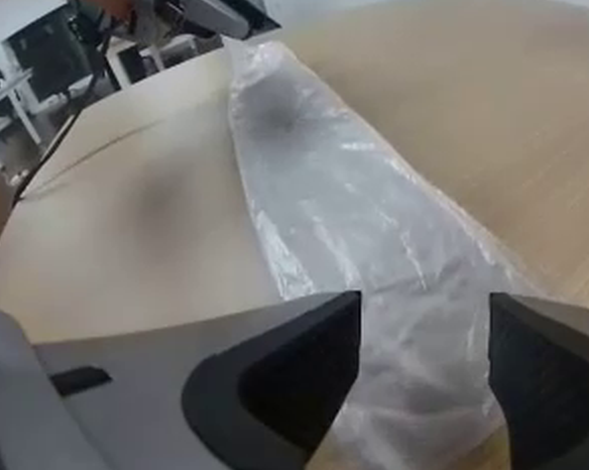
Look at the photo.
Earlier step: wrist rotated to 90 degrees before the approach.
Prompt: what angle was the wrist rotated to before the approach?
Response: The wrist was rotated to 90 degrees.

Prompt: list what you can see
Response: A clear plastic bag, a wooden tabletop, black-tipped gripper jaws, a dark cable and some blurry equipment in the background.

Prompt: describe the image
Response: A wrist camera view of gripper jaws over a long, crinkled clear plastic bag lying on a light wooden table, with a blurry room behind it.

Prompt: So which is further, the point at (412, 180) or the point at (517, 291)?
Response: the point at (412, 180)

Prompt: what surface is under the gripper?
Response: a light wooden tabletop

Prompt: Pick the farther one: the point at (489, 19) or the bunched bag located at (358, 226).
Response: the point at (489, 19)

